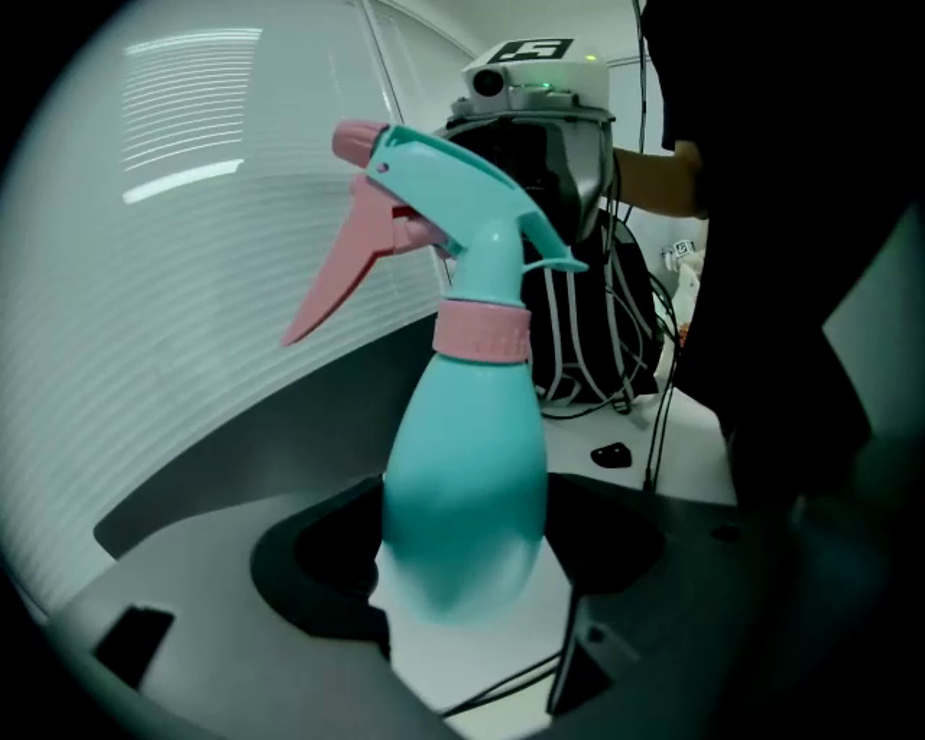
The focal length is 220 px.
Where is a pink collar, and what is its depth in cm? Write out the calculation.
Position in the image: (484, 333)
Edge pixels: (479, 362), (487, 303)
Apparent size = √((487 - 479)² + (362 - 303)²) = 60 px
Physical size ≈ 1.6 cm
Depth = focal length · physical size / apparent size = 220 · 1.6 / 60 = 5.9 cm
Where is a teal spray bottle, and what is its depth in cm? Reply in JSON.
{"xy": [466, 477], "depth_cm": 5.8}
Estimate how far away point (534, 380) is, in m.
0.479
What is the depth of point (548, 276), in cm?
33.3
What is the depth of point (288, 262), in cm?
28.7
